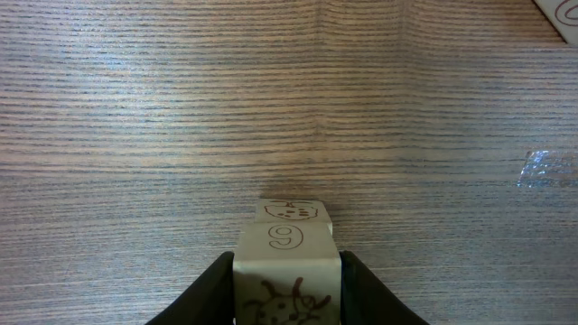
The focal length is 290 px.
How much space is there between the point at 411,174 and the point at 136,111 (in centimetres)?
13.0

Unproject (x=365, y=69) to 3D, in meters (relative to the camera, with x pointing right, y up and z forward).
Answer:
(0.034, 0.042, 0.131)

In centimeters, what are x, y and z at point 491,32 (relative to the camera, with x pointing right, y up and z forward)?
(9.0, 5.8, 12.9)

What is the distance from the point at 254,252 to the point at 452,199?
107 mm

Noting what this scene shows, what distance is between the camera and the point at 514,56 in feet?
0.432

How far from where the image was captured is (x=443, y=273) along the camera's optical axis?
0.150 metres

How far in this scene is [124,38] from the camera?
12.5 cm

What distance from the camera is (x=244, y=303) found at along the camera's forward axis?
8.0cm

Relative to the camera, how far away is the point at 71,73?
0.417 ft

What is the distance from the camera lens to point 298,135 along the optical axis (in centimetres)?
13.5

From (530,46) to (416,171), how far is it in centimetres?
7.5

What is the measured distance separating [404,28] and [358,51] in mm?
22

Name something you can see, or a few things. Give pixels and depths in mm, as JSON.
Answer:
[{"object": "cream cube", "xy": [287, 270], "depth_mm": 80}]

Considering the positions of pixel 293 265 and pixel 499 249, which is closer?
pixel 293 265

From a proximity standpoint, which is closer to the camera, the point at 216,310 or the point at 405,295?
the point at 216,310

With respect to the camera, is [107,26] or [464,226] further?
[464,226]

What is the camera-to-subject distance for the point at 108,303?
14.7cm

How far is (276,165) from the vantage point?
13.7cm
